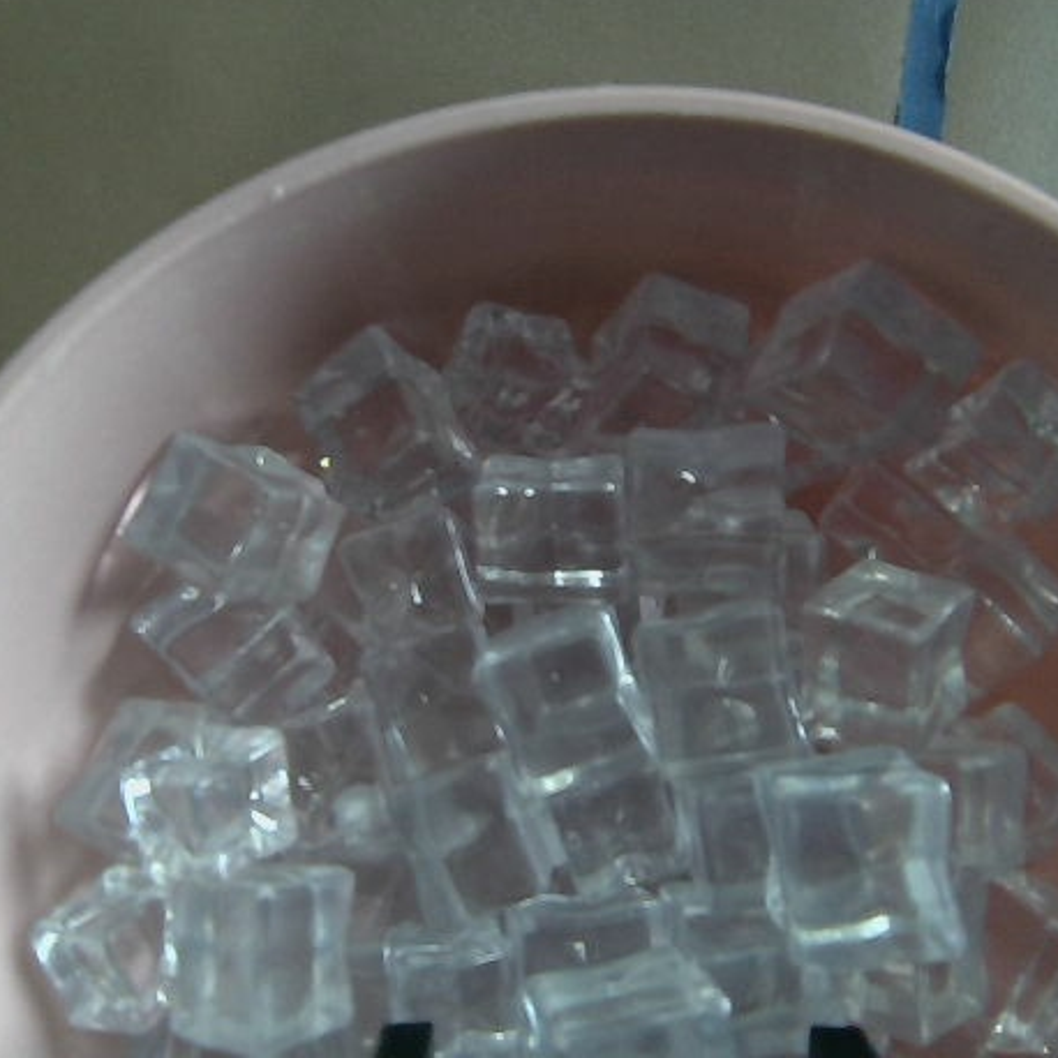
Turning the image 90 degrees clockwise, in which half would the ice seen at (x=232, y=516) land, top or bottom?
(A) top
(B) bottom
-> A
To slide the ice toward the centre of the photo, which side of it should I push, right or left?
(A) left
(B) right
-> A
